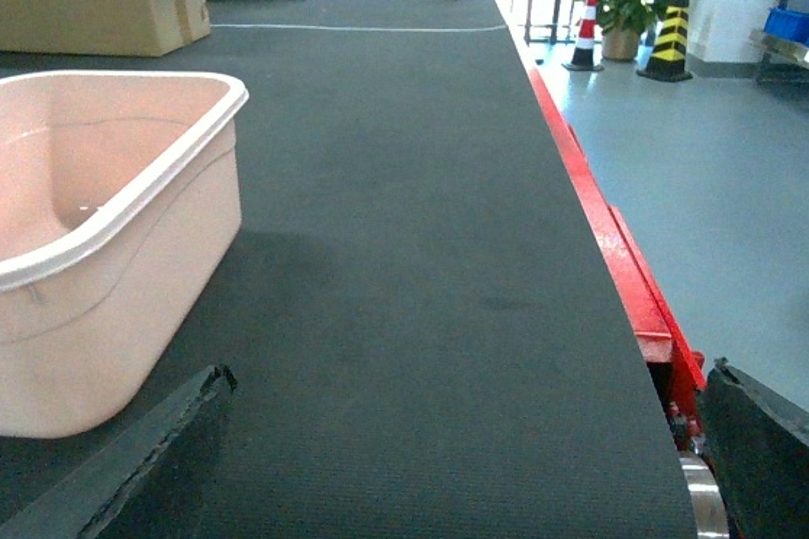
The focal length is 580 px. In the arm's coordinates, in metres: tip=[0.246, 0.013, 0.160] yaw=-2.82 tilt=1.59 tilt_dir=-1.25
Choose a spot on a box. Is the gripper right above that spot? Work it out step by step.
Box: pixel (68, 241)
Where the gripper would land: below the image
Offset right in the image ≈ -0.172 m
Offset up in the image ≈ 0.163 m
Image right, in the arm's axes = (cos(yaw), sin(yaw)) = (cos(-2.82), sin(-2.82)) = (-0.949, -0.316)
Image up, in the arm's axes = (-sin(yaw), cos(yaw)) = (0.316, -0.949)
Move = offset right × image right + offset up × image up = -0.172 × (-0.949, -0.316) + 0.163 × (0.316, -0.949) = (0.215, -0.100) m
Goal = tip + move = (0.246, 0.013) + (0.215, -0.100) = (0.461, -0.087) m
Length of the move = √(0.215² + (-0.100)²) = 0.237 m
Lined up (within 0.02 m)? 0.237 ≥ 0.02, so no
